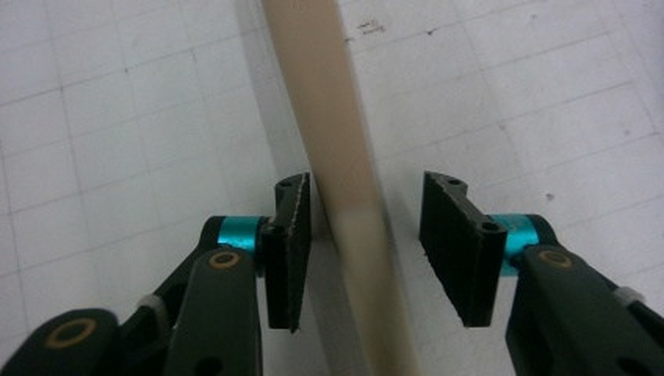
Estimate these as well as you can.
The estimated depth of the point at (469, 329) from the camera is 10.4 centimetres.
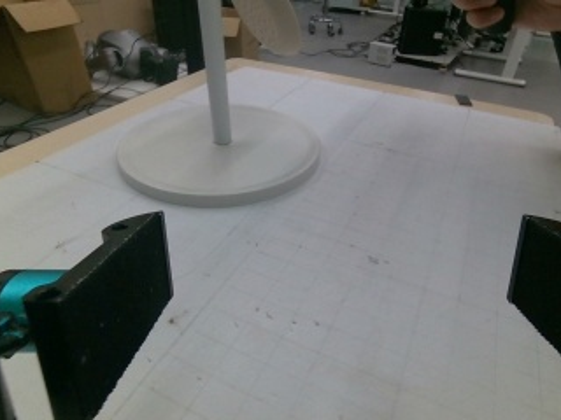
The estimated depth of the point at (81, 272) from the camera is 6.9 centimetres.
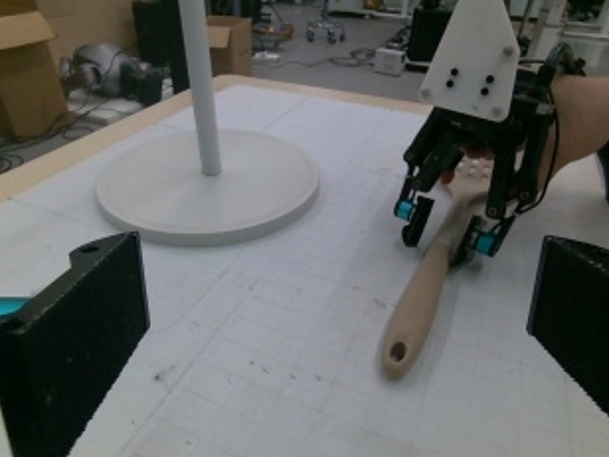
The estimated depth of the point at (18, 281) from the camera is 29.4 centimetres.
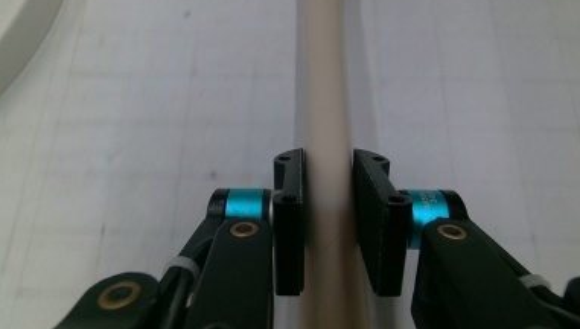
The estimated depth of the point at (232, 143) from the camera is 11.9 centimetres.
